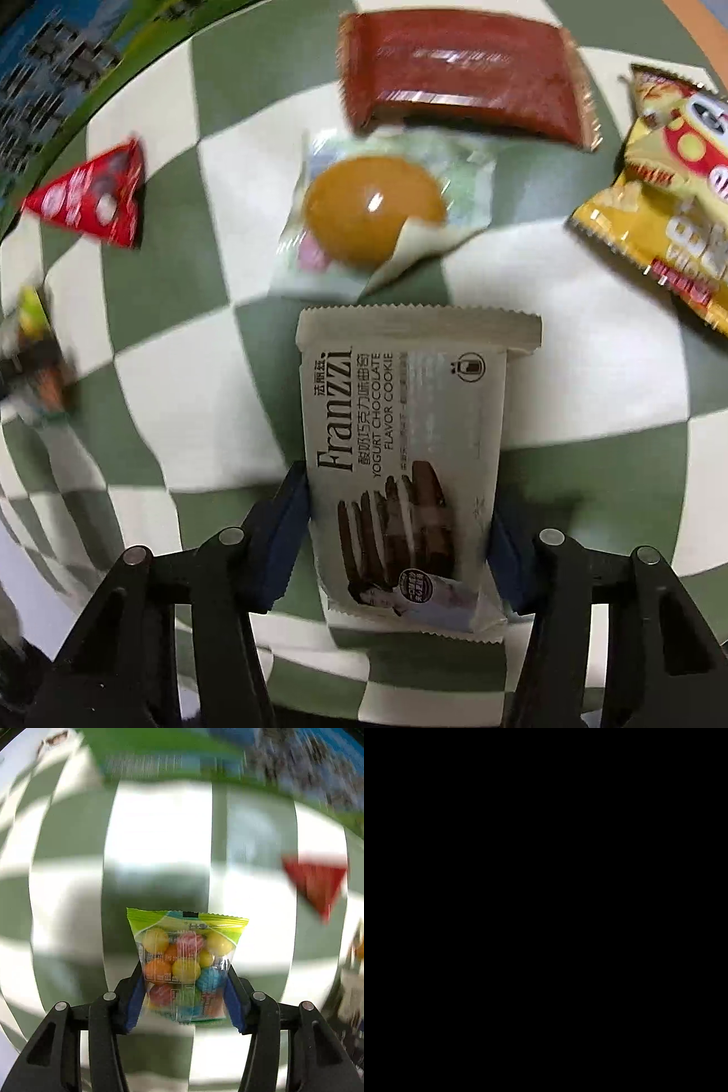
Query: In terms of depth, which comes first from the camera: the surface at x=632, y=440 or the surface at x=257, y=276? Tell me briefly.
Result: Pretty sure it's the surface at x=632, y=440.
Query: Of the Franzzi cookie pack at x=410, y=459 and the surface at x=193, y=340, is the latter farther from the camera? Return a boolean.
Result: True
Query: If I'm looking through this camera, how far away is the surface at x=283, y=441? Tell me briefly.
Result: The depth is 0.127m.
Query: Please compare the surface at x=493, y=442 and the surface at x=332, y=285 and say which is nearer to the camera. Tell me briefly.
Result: That would be the surface at x=493, y=442.
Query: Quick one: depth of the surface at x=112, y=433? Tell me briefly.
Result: Depth: 0.160m.
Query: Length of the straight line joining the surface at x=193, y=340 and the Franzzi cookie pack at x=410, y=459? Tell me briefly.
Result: 0.101m
